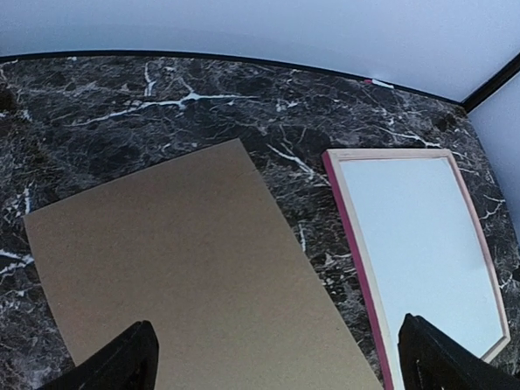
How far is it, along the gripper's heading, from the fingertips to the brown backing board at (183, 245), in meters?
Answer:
Approximately 0.207 m
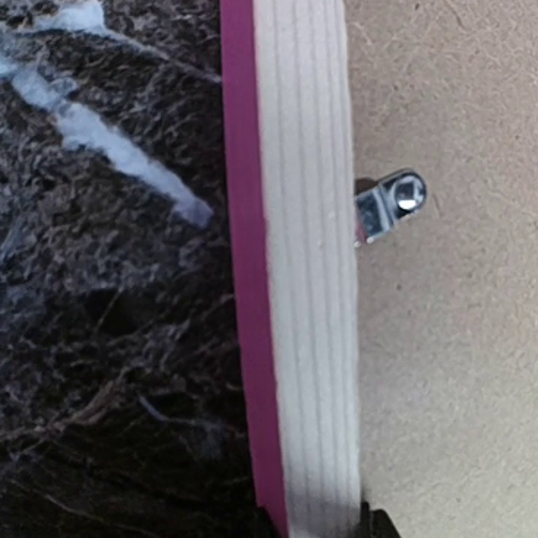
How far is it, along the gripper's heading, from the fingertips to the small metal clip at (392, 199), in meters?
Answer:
Approximately 0.019 m
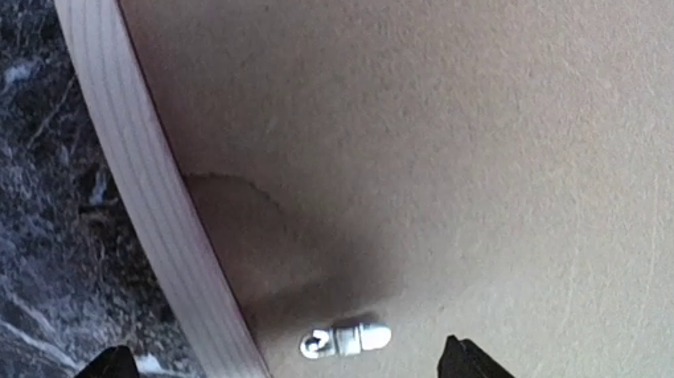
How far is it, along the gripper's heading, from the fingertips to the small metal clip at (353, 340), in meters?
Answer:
Approximately 0.024 m
